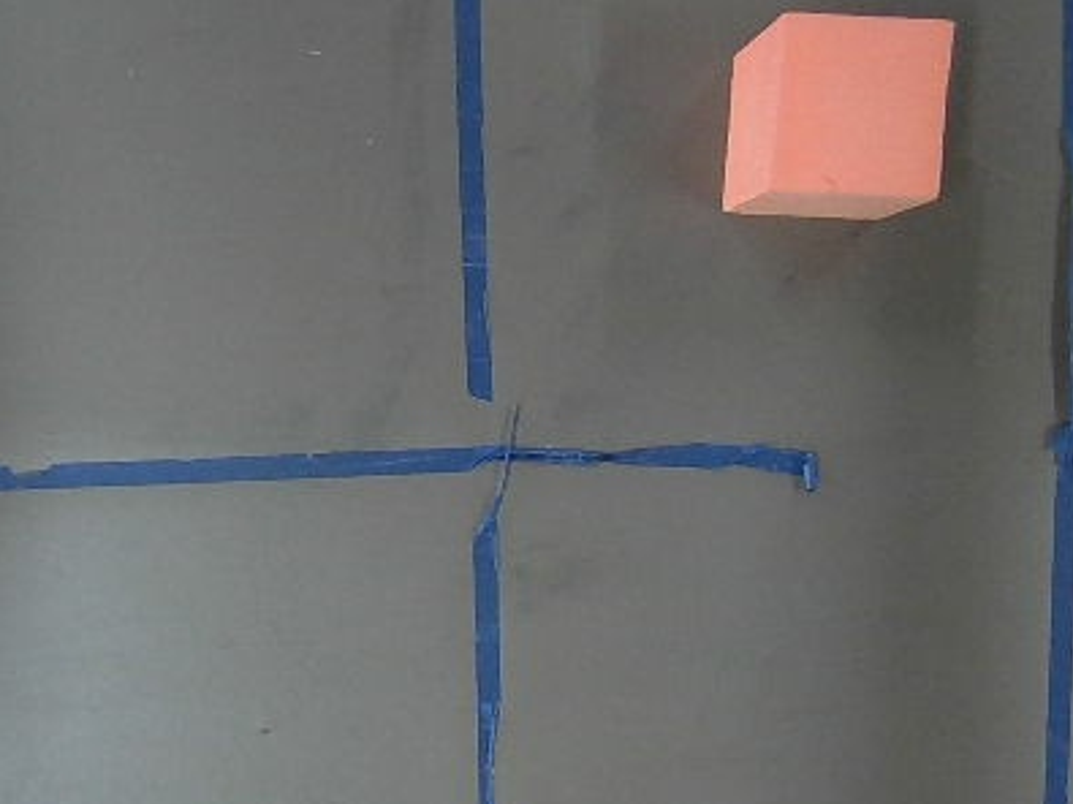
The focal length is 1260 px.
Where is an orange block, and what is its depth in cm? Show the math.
Pixel: (843, 118)
Edges: (729, 111), (946, 122)
Span in the image = √((946 − 729)² + (122 − 111)²) = 217 px
Actual span ≈ 7.9 cm
Depth = focal length × actual span ÷ span in the image = 1260 × 7.9 ÷ 217 = 45.9 cm
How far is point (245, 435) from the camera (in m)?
0.506
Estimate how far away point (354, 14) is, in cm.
48.5
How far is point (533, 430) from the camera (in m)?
0.507
